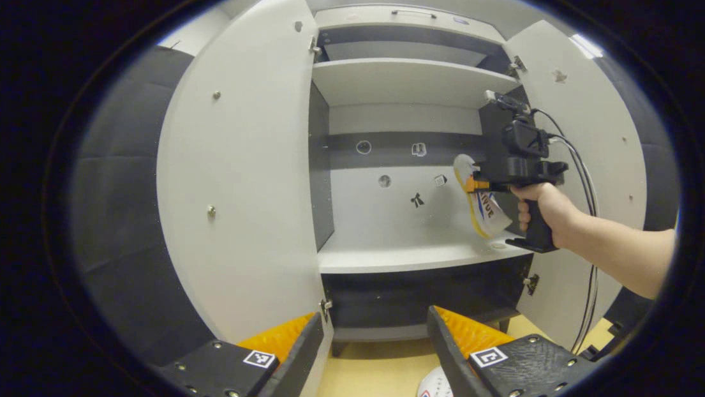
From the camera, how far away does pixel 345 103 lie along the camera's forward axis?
1.694 feet

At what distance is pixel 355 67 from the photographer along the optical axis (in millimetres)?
338

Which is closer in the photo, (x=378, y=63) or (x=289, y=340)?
(x=289, y=340)

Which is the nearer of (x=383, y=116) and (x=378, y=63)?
(x=378, y=63)

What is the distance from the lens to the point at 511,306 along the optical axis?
0.34 metres

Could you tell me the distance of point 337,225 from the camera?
21.89 inches

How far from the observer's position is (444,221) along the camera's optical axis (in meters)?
0.53

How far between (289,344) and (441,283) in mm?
570

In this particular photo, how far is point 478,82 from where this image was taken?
1.096ft

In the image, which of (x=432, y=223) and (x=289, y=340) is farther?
(x=432, y=223)

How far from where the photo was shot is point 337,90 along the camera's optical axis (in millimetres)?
438

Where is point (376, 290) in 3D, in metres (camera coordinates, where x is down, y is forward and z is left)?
(0.305, 0.537, -0.067)

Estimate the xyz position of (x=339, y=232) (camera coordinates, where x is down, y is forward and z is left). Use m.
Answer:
(0.105, 0.557, 0.036)

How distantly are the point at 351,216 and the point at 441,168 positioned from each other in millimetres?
288

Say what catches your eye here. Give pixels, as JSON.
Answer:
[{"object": "shoe cabinet", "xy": [407, 247]}, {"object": "floor", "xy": [369, 394]}]

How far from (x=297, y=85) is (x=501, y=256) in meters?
0.51

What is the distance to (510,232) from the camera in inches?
16.29

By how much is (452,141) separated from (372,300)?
0.55m
